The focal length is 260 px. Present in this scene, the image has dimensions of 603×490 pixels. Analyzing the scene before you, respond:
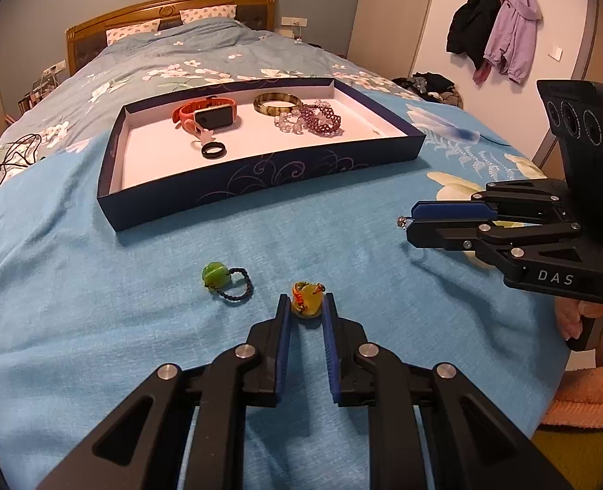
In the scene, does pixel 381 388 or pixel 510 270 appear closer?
pixel 381 388

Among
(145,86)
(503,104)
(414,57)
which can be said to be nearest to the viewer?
(145,86)

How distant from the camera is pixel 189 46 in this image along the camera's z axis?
40.05 inches

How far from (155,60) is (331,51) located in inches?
82.41

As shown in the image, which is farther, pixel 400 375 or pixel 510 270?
pixel 510 270

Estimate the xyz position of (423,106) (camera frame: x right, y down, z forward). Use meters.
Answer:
(0.237, -0.267, 0.402)

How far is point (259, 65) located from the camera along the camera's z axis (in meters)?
0.79

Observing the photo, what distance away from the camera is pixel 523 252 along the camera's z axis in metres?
0.09

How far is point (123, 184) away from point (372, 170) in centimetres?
22.4

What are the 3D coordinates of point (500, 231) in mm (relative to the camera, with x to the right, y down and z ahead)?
(105, -6, 105)

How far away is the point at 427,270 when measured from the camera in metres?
0.16

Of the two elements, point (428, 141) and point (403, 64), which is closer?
point (428, 141)

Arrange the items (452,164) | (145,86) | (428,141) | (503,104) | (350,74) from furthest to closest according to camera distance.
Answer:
(503,104)
(350,74)
(145,86)
(428,141)
(452,164)

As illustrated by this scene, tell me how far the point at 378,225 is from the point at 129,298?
0.17 m

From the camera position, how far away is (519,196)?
12.7 centimetres

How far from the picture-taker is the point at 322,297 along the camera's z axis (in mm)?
127

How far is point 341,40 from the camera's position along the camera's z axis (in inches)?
77.91

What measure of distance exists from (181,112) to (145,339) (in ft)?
0.77

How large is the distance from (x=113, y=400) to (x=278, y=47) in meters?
1.46

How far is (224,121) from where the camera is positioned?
0.24 meters

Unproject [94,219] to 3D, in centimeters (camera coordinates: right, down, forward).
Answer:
(-15.8, -1.8, 14.7)

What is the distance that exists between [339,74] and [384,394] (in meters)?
0.97

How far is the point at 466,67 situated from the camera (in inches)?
44.62
